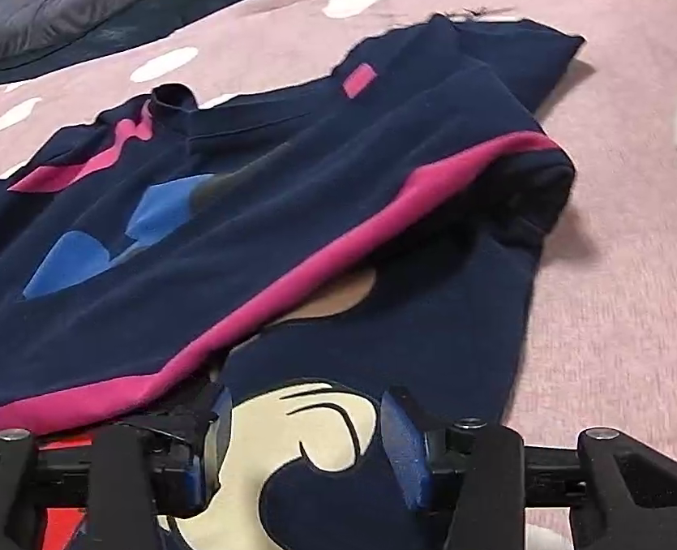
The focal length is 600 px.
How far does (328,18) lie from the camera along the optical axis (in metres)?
0.438

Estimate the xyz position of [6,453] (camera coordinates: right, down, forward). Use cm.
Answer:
(-4.8, 2.6, 7.5)

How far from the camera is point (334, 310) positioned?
195 mm

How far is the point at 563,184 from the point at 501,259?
32 mm

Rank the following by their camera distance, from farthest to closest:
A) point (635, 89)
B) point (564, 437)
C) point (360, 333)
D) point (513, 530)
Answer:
point (635, 89) → point (360, 333) → point (564, 437) → point (513, 530)

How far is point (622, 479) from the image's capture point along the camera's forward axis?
0.241 ft

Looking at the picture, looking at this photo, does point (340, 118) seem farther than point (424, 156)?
Yes

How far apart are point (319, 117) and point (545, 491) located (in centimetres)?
24.4

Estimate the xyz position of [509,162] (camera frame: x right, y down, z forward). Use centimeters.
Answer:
(5.5, -3.5, 18.5)

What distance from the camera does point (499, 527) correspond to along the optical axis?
0.066 metres

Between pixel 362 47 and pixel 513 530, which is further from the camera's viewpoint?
pixel 362 47

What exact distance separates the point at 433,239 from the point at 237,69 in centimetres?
29.4

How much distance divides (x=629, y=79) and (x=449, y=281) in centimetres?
13.5

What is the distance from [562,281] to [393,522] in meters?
0.092

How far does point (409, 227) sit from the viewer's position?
19.4 cm

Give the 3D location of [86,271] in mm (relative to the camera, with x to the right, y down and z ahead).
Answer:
(-129, -1, 291)

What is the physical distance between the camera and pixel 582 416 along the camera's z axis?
0.145 meters

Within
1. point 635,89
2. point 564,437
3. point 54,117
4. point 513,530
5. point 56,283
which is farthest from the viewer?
point 54,117

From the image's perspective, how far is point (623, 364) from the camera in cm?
15.0

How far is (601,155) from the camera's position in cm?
21.3

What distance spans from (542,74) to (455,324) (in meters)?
0.136

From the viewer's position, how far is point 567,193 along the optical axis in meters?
0.185
